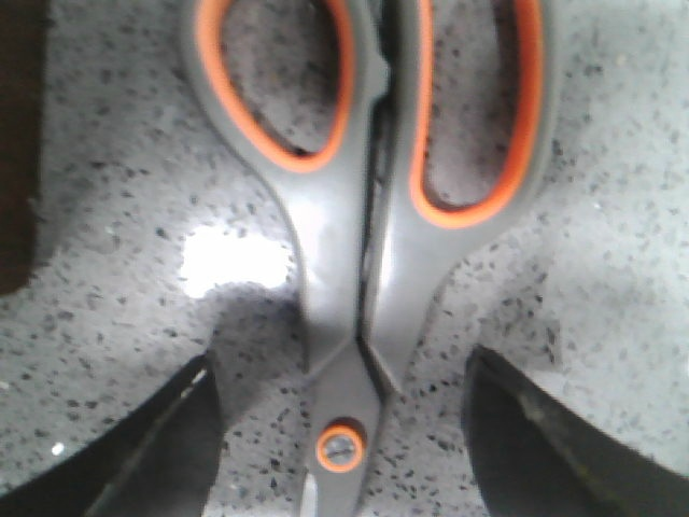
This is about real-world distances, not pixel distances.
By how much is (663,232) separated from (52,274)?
14.2cm

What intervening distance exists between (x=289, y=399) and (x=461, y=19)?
0.096m

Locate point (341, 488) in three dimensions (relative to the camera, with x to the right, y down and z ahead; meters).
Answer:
(-0.002, 0.056, 0.123)

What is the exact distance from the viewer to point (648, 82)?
12.0 cm

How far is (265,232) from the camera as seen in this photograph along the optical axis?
12.2 cm

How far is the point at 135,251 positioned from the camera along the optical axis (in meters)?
0.122

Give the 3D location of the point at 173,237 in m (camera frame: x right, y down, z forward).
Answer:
(-0.040, -0.002, 0.122)

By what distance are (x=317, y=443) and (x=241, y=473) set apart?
0.92 inches

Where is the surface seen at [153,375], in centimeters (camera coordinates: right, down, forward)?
(-4.6, 3.0, 12.6)

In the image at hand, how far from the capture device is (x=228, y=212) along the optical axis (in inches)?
4.79

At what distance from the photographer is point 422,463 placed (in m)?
0.129

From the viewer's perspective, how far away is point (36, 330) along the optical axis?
0.124 m

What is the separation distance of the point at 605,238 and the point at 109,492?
11.1 centimetres

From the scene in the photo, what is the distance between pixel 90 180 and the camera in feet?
0.394

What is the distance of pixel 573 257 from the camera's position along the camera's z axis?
12.4 centimetres

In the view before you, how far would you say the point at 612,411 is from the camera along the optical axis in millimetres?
129

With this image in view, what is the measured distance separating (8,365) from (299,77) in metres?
0.095

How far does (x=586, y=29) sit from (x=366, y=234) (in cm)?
6.7
